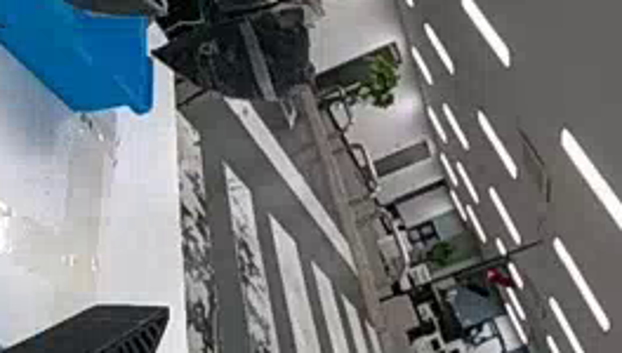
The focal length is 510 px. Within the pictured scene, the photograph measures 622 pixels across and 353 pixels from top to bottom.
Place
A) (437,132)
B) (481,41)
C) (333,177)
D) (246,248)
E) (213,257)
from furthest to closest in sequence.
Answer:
(437,132) → (333,177) → (481,41) → (246,248) → (213,257)

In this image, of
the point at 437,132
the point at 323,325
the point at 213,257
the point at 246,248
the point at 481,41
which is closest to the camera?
the point at 213,257

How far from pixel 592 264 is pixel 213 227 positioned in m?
4.463

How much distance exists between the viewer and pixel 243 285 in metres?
3.018

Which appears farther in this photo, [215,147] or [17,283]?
[215,147]

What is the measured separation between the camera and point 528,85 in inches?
198.58

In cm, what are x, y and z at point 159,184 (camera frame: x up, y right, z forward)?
(-1.1, -20.6, 72.2)

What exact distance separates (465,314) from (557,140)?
5.194 m

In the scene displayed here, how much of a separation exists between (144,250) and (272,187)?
3.933 m

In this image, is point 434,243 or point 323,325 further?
point 434,243

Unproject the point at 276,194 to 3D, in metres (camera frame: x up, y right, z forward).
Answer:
(-0.154, -0.294, 4.628)

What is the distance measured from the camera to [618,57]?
127.32 inches

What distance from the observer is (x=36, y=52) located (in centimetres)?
50.6

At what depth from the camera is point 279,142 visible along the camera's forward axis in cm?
568.8

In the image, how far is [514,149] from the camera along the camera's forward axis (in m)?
6.143

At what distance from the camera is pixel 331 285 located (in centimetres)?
527.3

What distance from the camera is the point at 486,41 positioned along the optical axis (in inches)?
226.43

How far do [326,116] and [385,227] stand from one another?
7.086ft

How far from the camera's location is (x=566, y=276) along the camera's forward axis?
6.263m

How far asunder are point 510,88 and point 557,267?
257.3cm

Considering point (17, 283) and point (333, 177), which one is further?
point (333, 177)

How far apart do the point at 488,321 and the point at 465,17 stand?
230.98 inches

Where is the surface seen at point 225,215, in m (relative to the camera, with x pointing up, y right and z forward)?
(-0.233, -0.513, 3.171)
